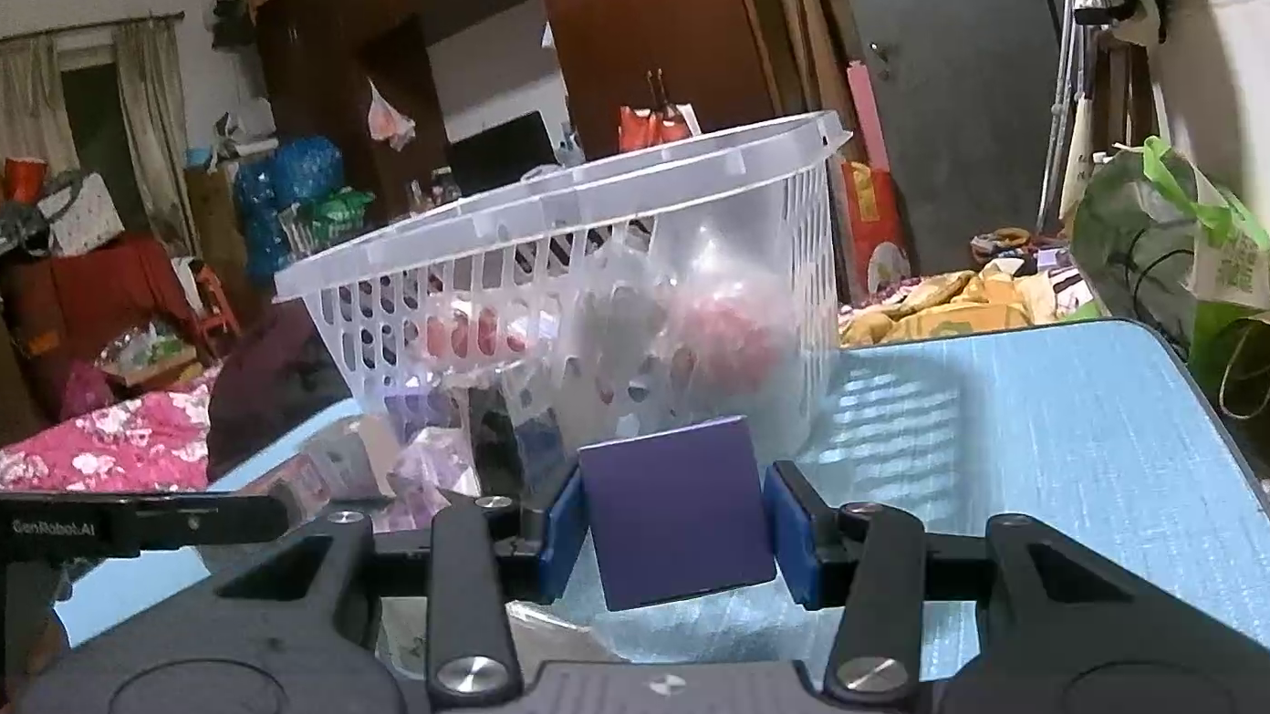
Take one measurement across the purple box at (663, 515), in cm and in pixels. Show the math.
Real span ~ 3.2 cm
Edges: (591, 529), (762, 497)
Span in the image = sqrt((762 - 591)**2 + (529 - 497)**2) = 174 px
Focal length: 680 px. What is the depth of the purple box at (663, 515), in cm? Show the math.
Depth = focal length * real span / span in the image = 680 * 3.2 / 174 = 12.5 cm
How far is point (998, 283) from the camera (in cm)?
106.4
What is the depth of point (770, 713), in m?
0.05
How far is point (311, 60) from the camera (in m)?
3.07
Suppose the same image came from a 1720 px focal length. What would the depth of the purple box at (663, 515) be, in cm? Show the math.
Depth = focal length * real span / span in the image = 1720 * 3.2 / 174 = 31.6 cm
